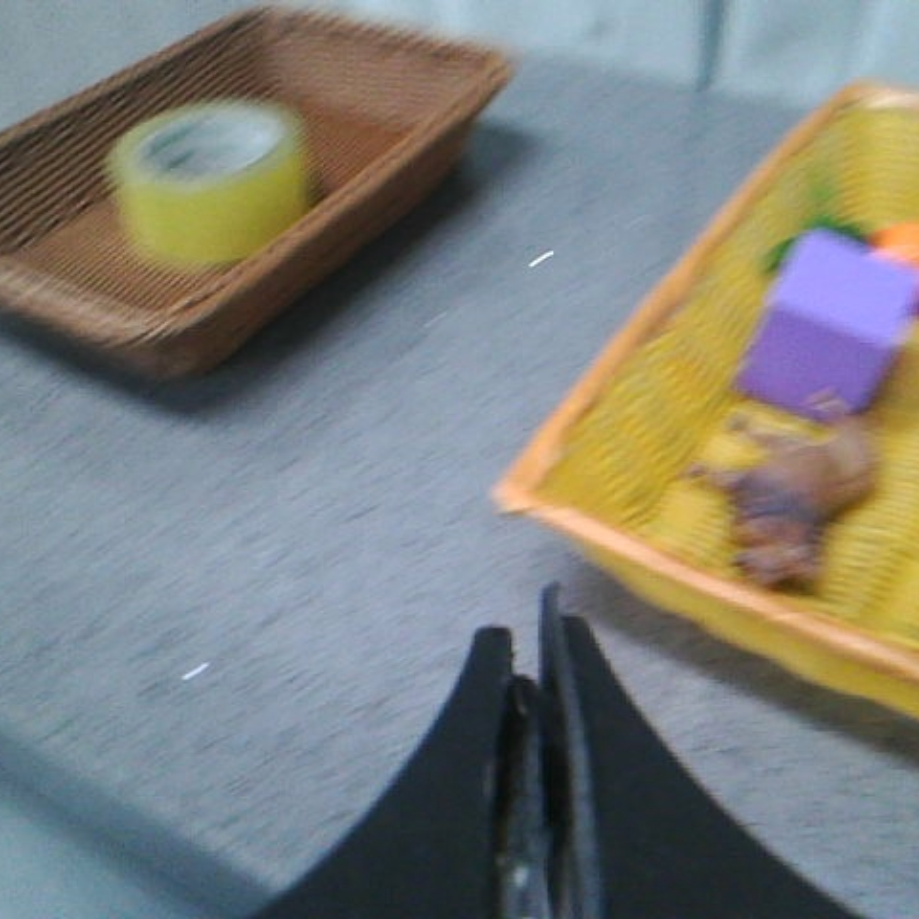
Which way should the wrist shift in the image, right or left, to go from hovering above the tape at 209,177 to hovering above the purple block at 843,305? -> Right
With 12 o'clock as straight ahead, which is closer to the direction of the tape at 209,177 for a viewer in front of the camera looking back at it: 3 o'clock or 9 o'clock? -> 3 o'clock
